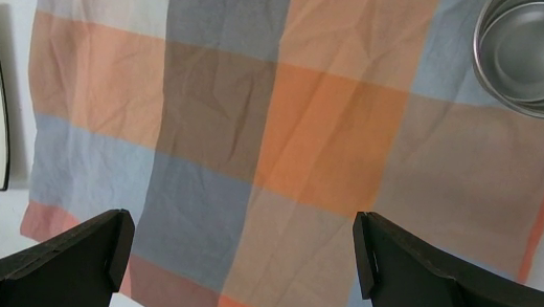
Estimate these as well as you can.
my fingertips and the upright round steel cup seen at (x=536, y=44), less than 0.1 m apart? No
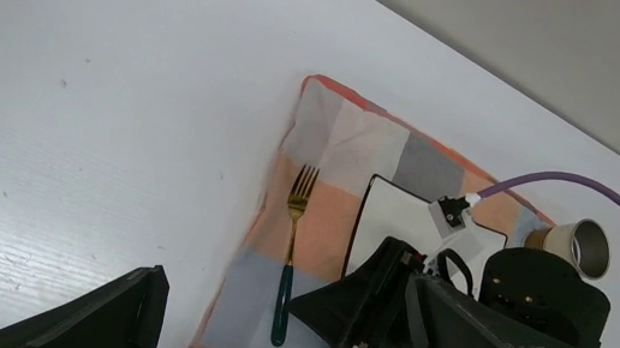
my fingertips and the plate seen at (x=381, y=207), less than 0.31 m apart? No
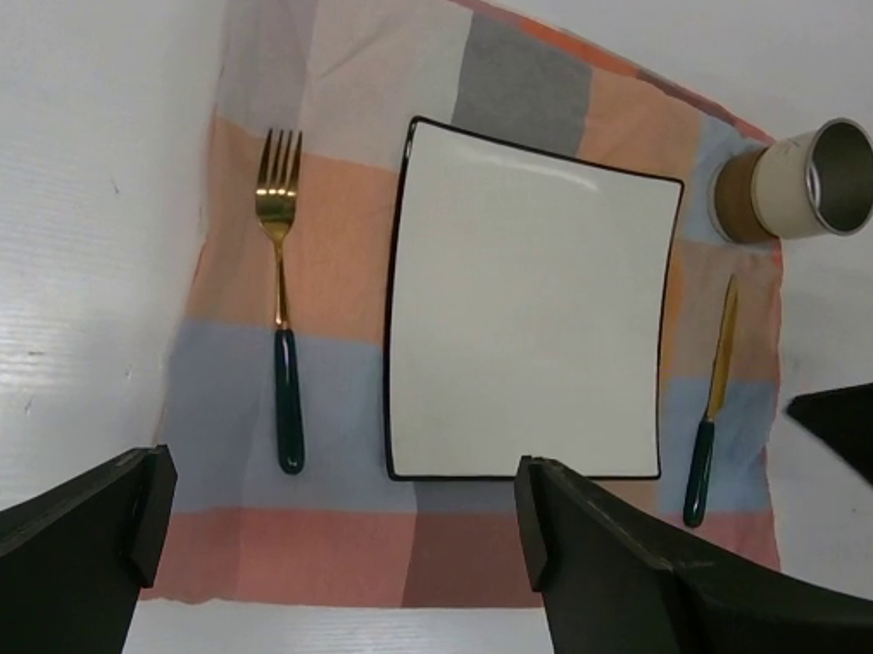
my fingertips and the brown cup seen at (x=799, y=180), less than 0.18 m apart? No
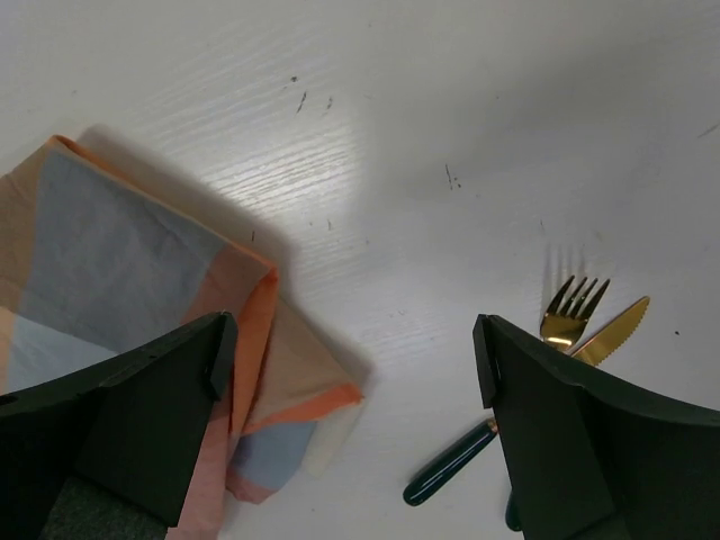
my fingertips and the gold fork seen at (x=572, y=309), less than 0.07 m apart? No
